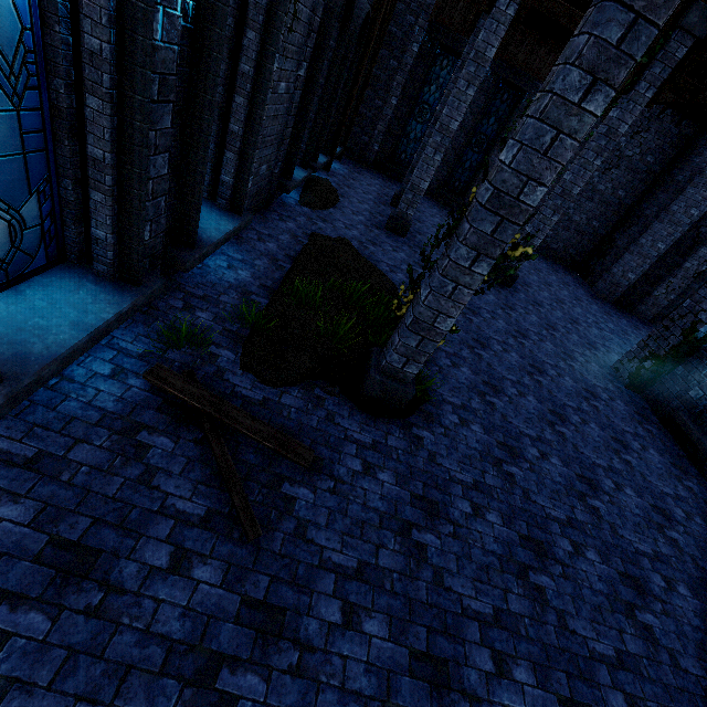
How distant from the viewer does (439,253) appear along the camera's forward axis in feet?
38.5

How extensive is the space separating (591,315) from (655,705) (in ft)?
42.6

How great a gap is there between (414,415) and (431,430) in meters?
0.31

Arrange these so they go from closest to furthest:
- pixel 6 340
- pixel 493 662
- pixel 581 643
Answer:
pixel 6 340 → pixel 493 662 → pixel 581 643

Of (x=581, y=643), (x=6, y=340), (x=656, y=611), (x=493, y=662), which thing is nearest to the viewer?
(x=6, y=340)

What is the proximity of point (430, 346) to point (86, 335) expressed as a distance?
3685 millimetres

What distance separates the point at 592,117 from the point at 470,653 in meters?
4.80

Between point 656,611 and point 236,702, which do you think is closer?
point 236,702

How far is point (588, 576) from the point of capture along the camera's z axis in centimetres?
436

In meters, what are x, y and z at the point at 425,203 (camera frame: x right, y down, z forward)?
(3.42, -7.07, 16.69)

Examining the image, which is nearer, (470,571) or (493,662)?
(493,662)

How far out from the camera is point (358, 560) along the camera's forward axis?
3408mm

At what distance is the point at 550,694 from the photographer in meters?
3.21

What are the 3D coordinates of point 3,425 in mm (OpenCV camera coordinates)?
(-3029, 627, 3062)

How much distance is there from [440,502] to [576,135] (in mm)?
3995

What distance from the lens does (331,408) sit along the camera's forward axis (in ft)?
15.5

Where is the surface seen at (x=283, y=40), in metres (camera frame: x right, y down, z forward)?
(-1.15, -5.15, 5.81)

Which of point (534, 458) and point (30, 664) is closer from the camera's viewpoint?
point (30, 664)

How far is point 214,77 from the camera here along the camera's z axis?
3.85 m

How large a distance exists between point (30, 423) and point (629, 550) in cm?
732

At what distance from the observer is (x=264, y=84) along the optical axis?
5.25 metres

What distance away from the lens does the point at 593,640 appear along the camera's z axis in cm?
377

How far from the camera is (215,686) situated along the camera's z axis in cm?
242
